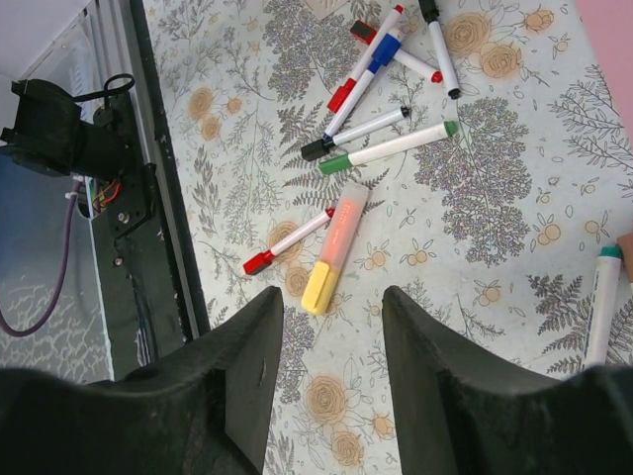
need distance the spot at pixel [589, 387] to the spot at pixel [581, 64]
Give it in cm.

34.3 centimeters

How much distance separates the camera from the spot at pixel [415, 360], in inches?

3.4 inches

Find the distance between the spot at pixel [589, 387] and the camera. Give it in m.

0.032 meters

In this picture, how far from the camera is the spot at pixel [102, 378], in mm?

516 millimeters

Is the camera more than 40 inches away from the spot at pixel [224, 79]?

No

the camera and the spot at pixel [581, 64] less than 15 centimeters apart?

No

